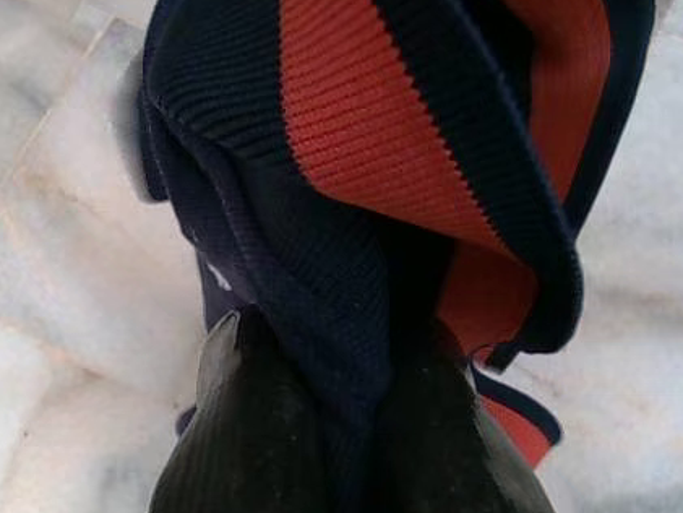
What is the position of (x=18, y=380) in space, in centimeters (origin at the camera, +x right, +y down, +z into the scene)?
(-32.6, 12.5, 62.9)

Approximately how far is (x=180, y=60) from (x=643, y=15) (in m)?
0.059

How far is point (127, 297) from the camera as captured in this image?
2.155ft

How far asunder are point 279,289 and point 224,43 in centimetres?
2.7

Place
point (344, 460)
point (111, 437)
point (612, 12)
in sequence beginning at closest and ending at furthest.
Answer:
point (344, 460) < point (612, 12) < point (111, 437)

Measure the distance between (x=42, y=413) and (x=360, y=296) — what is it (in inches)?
25.56

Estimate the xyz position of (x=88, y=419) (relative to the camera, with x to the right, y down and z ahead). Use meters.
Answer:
(-0.253, 0.163, 0.627)

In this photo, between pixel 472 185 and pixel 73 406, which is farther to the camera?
pixel 73 406

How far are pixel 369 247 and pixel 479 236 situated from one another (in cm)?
1.1

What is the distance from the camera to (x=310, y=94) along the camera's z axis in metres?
0.064

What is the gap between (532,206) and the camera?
66 mm

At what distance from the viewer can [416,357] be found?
0.231 ft

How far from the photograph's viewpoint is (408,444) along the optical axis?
0.060m

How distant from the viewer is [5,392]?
62.5cm

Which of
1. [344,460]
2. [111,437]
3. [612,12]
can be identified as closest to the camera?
[344,460]

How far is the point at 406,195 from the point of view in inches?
2.61

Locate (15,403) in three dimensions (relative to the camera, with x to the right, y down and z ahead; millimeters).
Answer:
(-328, 147, 623)

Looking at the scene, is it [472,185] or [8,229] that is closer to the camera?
[472,185]

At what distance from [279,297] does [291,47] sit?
0.026 m

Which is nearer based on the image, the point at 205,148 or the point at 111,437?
the point at 205,148

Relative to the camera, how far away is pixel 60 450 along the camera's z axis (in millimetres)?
618

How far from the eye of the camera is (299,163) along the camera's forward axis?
0.068m
